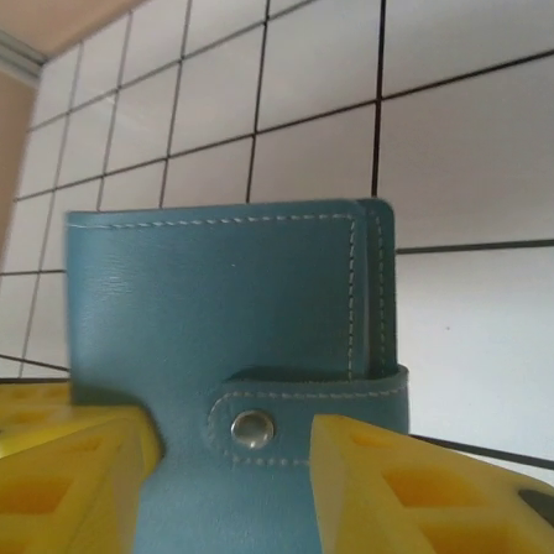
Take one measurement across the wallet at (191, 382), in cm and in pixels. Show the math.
Actual size ≈ 7.9 cm
Edges: (73, 389), (405, 372)
Size in the image = √((405 - 73)² + (389 - 372)²) = 332 px
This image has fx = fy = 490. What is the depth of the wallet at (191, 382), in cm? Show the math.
Depth = focal length × actual size / size in the image = 490 × 7.9 / 332 = 11.7 cm
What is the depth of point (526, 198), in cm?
24.0
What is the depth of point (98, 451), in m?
0.076
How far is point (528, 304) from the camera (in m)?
0.230
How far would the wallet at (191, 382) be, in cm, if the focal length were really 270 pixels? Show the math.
Depth = focal length × actual size / size in the image = 270 × 7.9 / 332 = 6.4 cm
